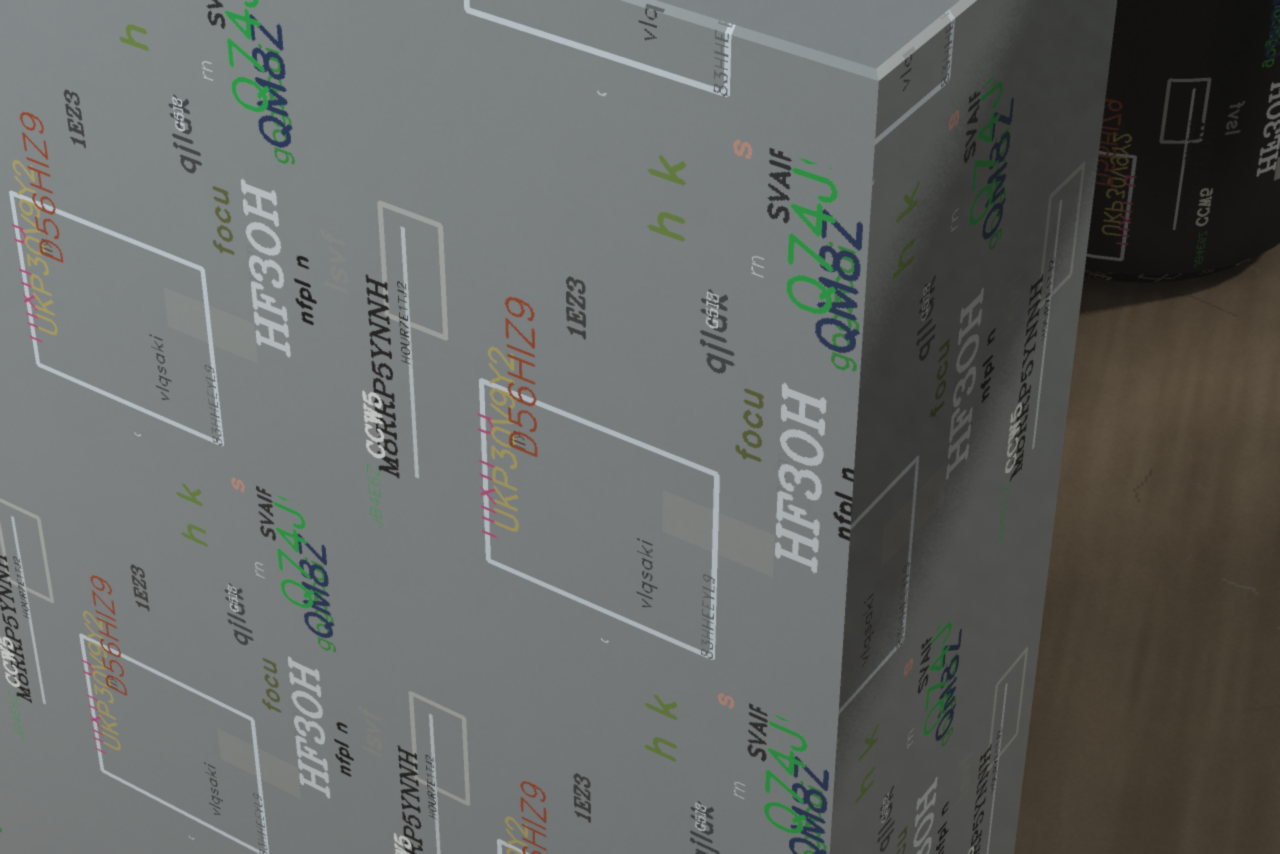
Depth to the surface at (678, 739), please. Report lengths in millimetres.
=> about 343 mm
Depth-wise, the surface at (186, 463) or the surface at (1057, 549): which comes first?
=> the surface at (186, 463)
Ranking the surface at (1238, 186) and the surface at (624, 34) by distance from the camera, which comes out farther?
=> the surface at (1238, 186)
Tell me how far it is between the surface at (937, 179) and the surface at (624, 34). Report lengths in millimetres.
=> about 38 mm
